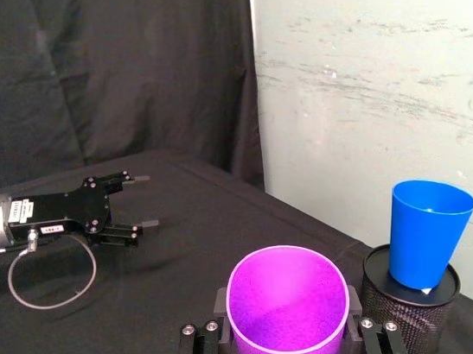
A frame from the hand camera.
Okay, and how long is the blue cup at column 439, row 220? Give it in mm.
94mm
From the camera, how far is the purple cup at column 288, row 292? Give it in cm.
17.2cm
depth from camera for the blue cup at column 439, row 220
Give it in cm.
25.5cm
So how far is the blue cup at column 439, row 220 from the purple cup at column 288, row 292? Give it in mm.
149mm
